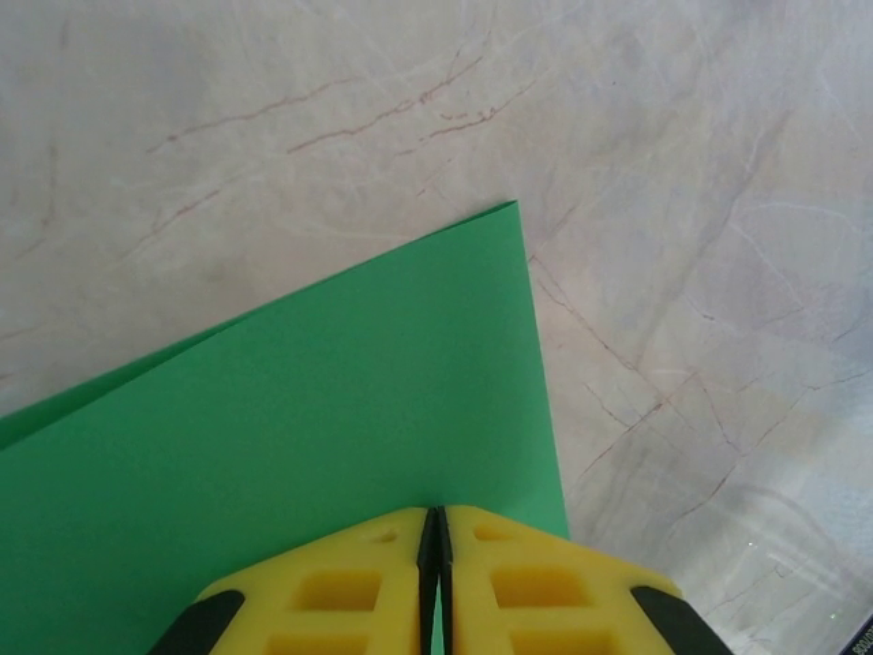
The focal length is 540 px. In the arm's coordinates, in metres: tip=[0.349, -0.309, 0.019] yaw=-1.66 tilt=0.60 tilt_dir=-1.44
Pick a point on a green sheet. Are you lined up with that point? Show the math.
Green sheet: pixel (379, 389)
Spot straight below the gripper: (433, 532)
Offset right in the picture ≈ -0.010 m
Offset up in the picture ≈ 0.030 m
Picture right, in the arm's axes = (cos(yaw), sin(yaw)) = (cos(-1.66), sin(-1.66)) = (-0.089, -0.996)
Picture up, in the arm's axes = (-sin(yaw), cos(yaw)) = (0.996, -0.089)
Move = offset right * picture right + offset up * picture up = -0.010 * (-0.089, -0.996) + 0.030 * (0.996, -0.089) = (0.031, 0.007) m
Target = tip + move = (0.349, -0.309) + (0.031, 0.007) = (0.380, -0.302) m
Length of the move = sqrt(0.031^2 + 0.007^2) = 0.032 m
Lined up (within 0.02 m)? 0.032 >= 0.02, so no
